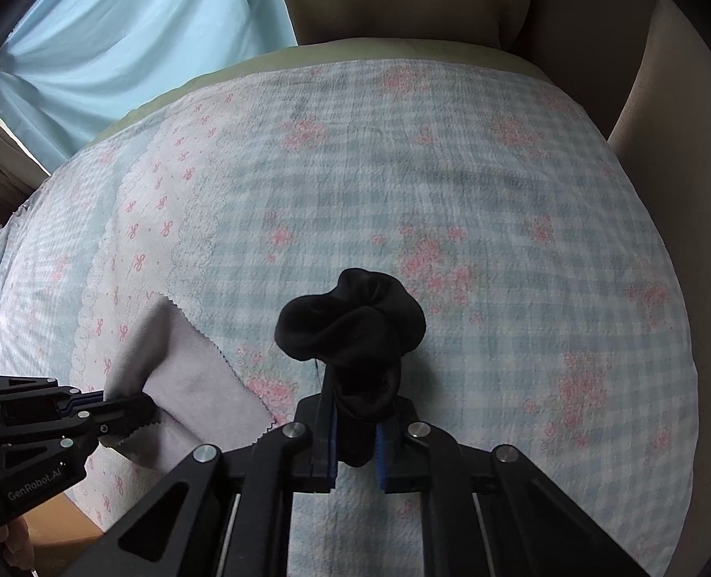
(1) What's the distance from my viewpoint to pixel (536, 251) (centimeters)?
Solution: roughly 14.8 centimeters
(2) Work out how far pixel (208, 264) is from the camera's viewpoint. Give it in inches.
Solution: roughly 7.0 inches
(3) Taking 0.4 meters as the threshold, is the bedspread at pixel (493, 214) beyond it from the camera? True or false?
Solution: false
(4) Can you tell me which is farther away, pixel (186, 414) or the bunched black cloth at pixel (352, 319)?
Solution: pixel (186, 414)
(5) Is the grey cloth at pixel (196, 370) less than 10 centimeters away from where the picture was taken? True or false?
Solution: false
